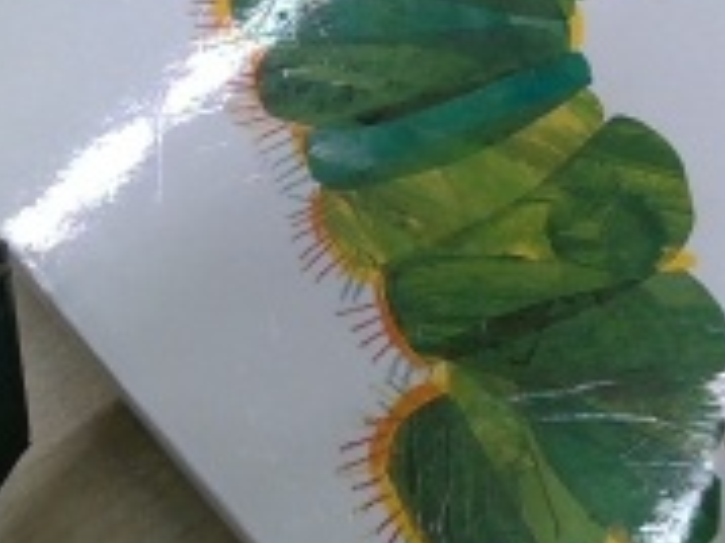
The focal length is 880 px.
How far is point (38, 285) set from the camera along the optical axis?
89mm

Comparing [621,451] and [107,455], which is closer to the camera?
[621,451]

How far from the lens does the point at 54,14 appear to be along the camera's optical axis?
0.100 m

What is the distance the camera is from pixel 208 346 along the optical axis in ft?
0.288

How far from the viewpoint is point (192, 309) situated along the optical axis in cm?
8.9

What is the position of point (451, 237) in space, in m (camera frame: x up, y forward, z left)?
(0.004, 0.094, -0.010)

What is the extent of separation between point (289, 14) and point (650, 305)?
0.172 ft

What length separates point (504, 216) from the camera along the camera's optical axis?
95 millimetres

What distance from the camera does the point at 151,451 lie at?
0.110 metres

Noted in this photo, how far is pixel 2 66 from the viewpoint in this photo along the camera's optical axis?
0.097 meters

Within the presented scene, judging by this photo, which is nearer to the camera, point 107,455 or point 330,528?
point 330,528

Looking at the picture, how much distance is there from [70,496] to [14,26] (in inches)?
2.18

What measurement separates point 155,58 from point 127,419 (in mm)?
45

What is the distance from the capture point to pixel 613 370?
0.090 metres

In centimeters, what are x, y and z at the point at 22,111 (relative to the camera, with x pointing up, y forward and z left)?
(1.8, 9.6, 3.7)

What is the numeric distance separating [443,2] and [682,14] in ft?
0.102

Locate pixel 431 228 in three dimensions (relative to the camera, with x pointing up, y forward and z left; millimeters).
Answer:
(5, 94, -7)

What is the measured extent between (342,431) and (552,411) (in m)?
0.021

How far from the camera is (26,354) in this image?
0.369 feet
